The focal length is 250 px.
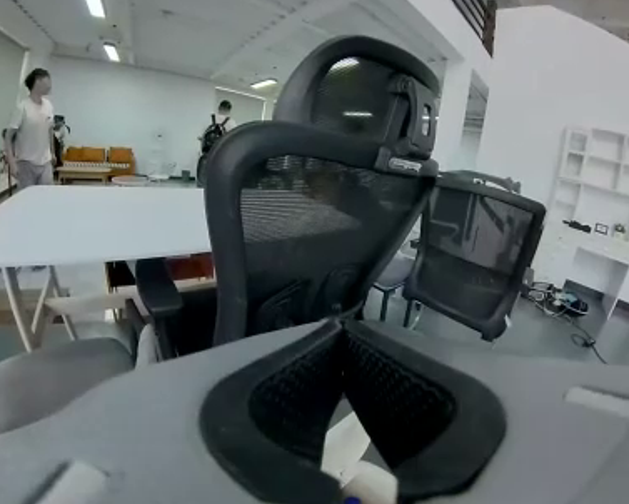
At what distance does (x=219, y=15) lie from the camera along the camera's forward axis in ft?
7.239

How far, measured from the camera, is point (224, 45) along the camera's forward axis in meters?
3.098

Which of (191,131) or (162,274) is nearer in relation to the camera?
(162,274)

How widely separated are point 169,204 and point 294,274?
22.53 inches

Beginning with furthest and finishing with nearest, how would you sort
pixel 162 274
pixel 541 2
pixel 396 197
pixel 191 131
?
pixel 191 131
pixel 541 2
pixel 162 274
pixel 396 197

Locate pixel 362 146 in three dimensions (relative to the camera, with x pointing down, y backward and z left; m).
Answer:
(-0.140, -0.310, -0.064)

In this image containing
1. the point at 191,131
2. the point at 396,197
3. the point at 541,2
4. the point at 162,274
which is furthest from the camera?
the point at 191,131

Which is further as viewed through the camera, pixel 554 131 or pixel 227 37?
pixel 227 37

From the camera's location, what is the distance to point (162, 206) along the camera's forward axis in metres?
0.745

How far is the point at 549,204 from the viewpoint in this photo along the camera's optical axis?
2166 mm

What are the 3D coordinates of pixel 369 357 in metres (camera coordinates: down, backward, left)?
(0.041, -0.095, -0.020)

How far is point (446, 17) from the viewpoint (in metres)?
1.554

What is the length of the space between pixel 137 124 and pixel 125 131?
26.5cm

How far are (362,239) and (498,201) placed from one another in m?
0.570

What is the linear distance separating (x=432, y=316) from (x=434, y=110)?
168.5cm

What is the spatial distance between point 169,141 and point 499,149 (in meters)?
5.811

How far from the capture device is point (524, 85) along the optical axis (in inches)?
81.92

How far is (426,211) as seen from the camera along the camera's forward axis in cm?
101.2

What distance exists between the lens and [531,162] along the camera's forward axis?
226.5cm

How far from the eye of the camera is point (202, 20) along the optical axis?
2335mm

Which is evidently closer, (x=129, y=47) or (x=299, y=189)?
(x=299, y=189)

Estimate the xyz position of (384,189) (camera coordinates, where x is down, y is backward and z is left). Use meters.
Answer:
(-0.110, -0.429, -0.125)

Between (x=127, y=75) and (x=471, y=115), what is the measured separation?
21.576 ft
